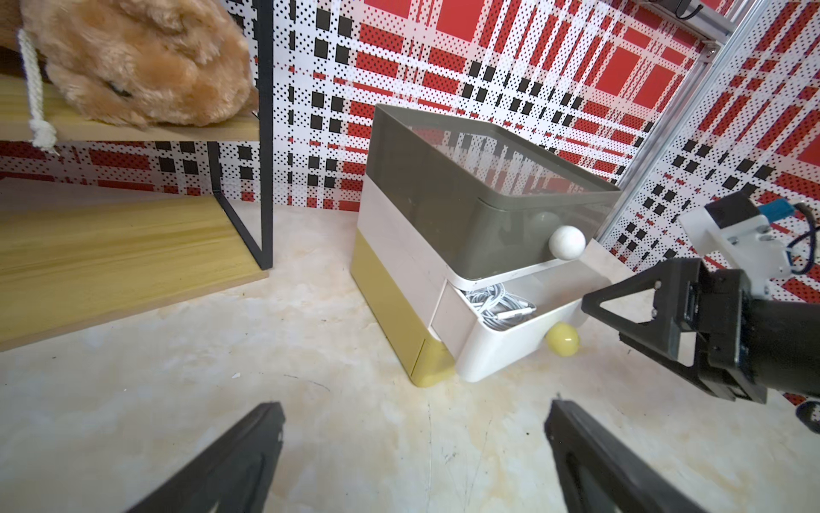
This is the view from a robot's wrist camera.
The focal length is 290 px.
Suppose the yellow knob seen at (562, 337) got nudged directly toward the tan plush toy. Would it move to the left or right in the image?
A: right
B: left
=> B
To give the white knob seen at (568, 241) more sideways clearance from the tan plush toy, which way should the white knob seen at (568, 241) be slid in the image, left or right?
A: left
B: right
=> B
If someone said the tan plush toy is nearer the camera than the yellow knob seen at (562, 337), would they be wrong or right?
A: right
B: wrong
=> A
Reading the picture as a north-up map, is the tan plush toy further south than the white knob seen at (568, 241)?
A: no
B: yes
=> A
Would `dist(the yellow knob seen at (562, 337)) > dist(the tan plush toy)` evaluate to true, with dist measured from the camera?
A: yes
B: no
=> A
